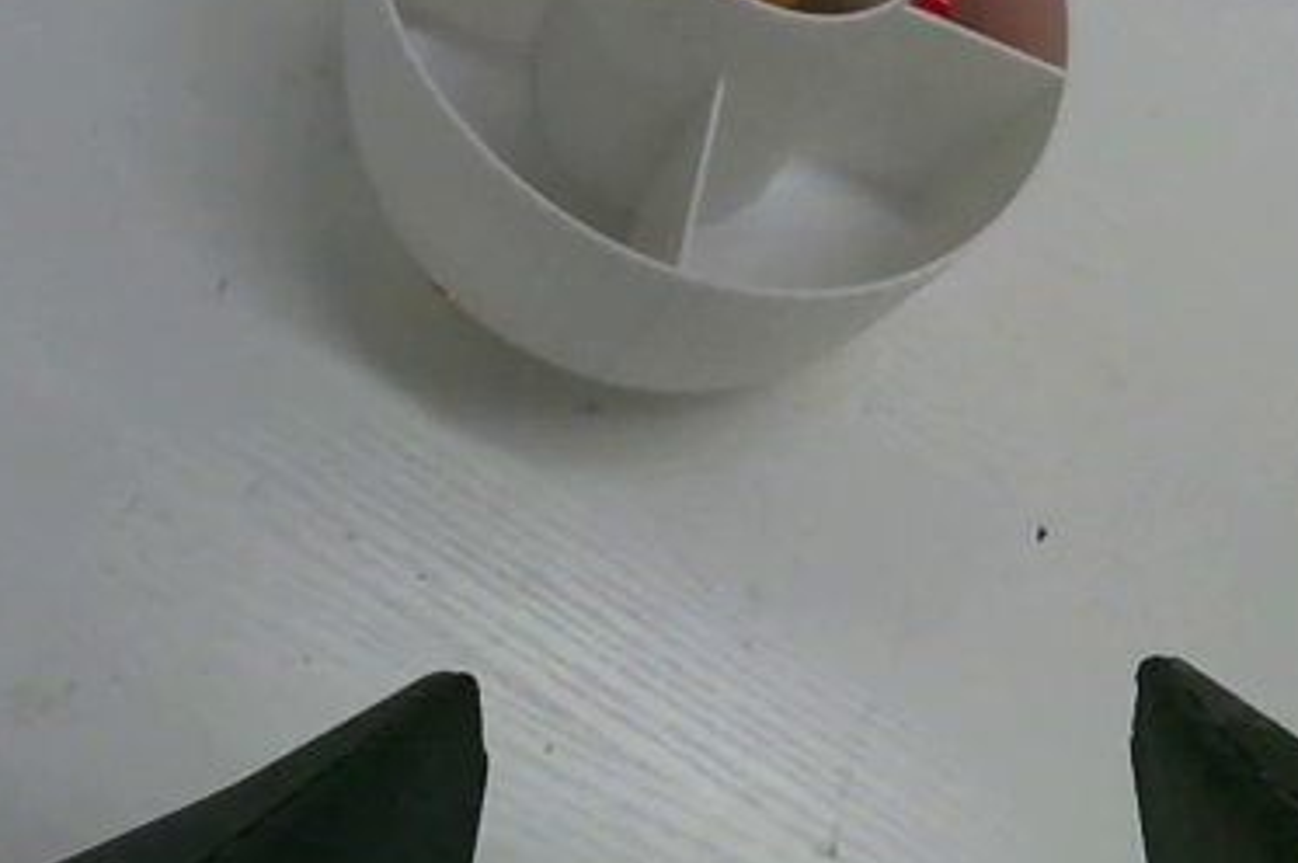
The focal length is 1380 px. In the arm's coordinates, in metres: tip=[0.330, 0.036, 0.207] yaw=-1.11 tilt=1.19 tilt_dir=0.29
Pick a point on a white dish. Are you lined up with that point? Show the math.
White dish: at (642, 301)
Going straight down, the gripper lands at: (515, 812)
Error right in the image ~ 0.005 m
Error up in the image ~ 0.091 m
Image right, in the arm's axes = (cos(yaw), sin(yaw)) = (cos(-1.11), sin(-1.11)) = (0.445, -0.896)
Image up, in the arm's axes = (-sin(yaw), cos(yaw)) = (0.896, 0.445)
Move = error right * image right + error up * image up = 0.005 * (0.445, -0.896) + 0.091 * (0.896, 0.445) = (0.084, 0.036) m
Target = tip + move = (0.330, 0.036) + (0.084, 0.036) = (0.414, 0.072) m
Distance to move = sqrt(0.084**2 + 0.036**2) = 0.091 m
Lined up (within 0.02 m)? 0.091 >= 0.02, so no
